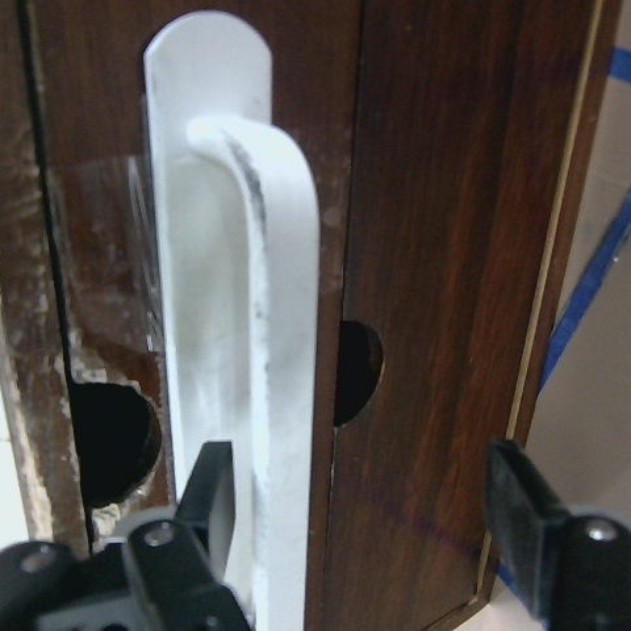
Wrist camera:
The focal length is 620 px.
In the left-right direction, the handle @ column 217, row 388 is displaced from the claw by 3.6 centimetres to the left.
